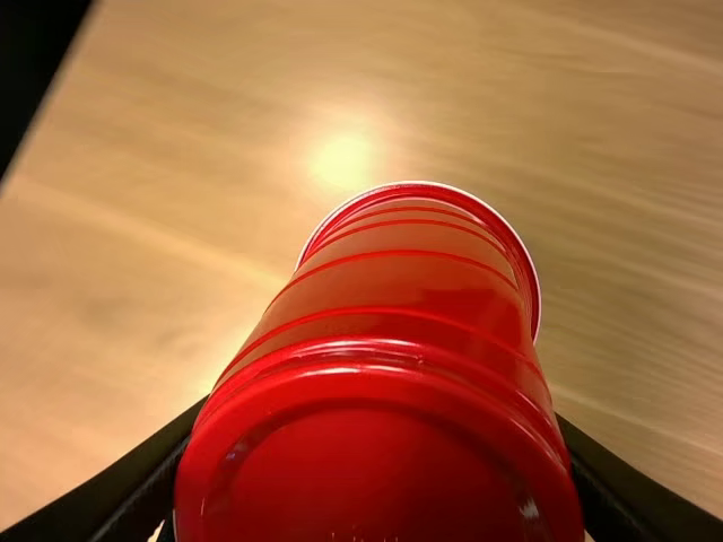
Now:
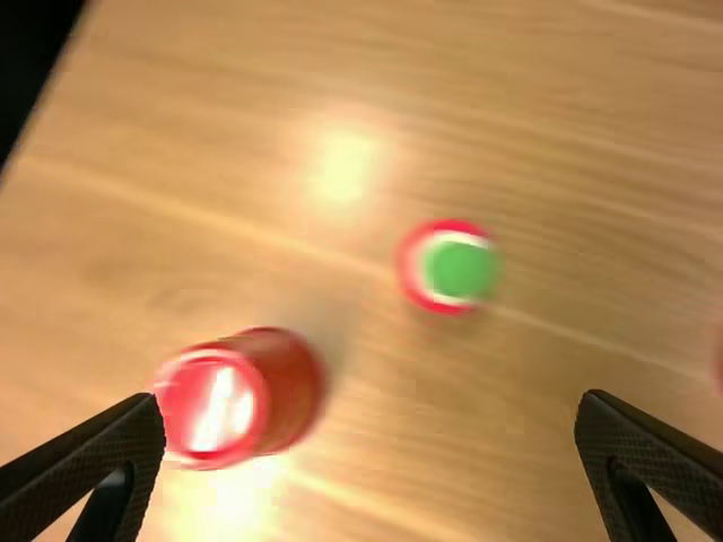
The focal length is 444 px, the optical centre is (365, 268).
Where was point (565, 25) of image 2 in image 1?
[586, 63]
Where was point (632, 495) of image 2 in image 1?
on the gripper
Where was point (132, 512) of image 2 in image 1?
on the gripper
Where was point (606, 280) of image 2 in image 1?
[614, 342]
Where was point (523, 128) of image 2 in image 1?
[537, 175]
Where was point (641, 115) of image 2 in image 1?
[660, 167]
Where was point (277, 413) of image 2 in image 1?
hidden
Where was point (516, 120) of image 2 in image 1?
[530, 166]
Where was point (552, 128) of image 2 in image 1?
[567, 176]
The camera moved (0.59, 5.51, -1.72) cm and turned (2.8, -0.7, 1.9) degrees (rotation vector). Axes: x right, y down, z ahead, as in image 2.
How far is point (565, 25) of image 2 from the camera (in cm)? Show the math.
Match in image 1: (586, 63)
Lens distortion: small
Without the rotation = (586, 63) rotated by (-2.8, 0.7, -1.9) degrees = (582, 81)
Disparity in y = 81 - 25 = 56 px
Pixels from centre = 81 - 268 = -187 px
Depth = (focal length × move down - pixels from centre × move ahead) / disparity = (444 × 5.51 - (-187) × (-1.72)) / 56 = (2446.44 - 321.64) / 56 = 2124.8 / 56 = 37.9 cm
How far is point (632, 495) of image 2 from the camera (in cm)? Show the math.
Match in image 1: it moves with the camera, so can't triangulate
Depth ≈ 6.7 cm
